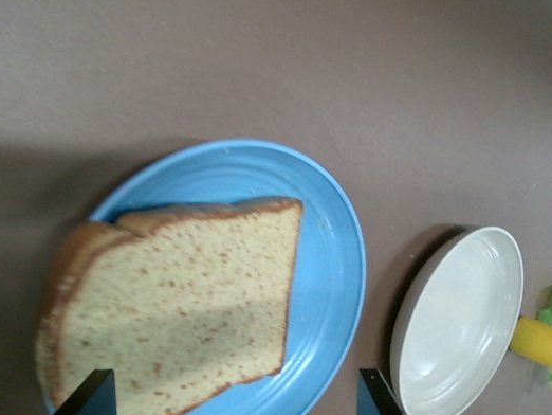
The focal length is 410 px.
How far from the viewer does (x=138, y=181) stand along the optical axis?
7.10 inches

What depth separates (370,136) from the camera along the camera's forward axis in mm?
296

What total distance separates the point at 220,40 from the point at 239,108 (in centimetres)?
3.6

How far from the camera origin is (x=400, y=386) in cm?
33.7

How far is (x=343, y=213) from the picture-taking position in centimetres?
26.1

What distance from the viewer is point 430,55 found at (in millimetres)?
318

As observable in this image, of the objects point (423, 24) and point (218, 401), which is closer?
point (218, 401)

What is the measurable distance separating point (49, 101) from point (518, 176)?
0.443 m

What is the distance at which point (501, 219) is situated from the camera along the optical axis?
43.6cm

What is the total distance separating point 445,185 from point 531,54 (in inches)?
6.57

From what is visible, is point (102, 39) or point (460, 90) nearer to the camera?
point (102, 39)

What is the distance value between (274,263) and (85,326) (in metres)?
0.099

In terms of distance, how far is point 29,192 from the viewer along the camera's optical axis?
0.178 metres

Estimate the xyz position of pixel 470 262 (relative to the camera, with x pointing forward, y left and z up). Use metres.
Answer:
(0.400, -0.188, -0.053)

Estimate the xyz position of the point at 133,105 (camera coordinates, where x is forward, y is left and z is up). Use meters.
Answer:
(0.197, 0.069, 0.049)

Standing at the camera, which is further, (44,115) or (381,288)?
(381,288)

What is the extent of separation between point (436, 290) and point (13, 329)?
332 millimetres

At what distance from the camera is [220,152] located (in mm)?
209

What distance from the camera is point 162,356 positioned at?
0.187 metres

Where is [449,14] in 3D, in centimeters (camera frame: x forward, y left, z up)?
(32.3, -13.4, 14.8)

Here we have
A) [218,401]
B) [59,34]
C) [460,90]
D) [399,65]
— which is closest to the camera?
[59,34]

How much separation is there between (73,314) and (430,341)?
0.338 metres

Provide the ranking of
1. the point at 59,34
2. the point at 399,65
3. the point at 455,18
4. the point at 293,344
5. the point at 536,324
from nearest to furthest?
the point at 59,34 → the point at 293,344 → the point at 399,65 → the point at 455,18 → the point at 536,324
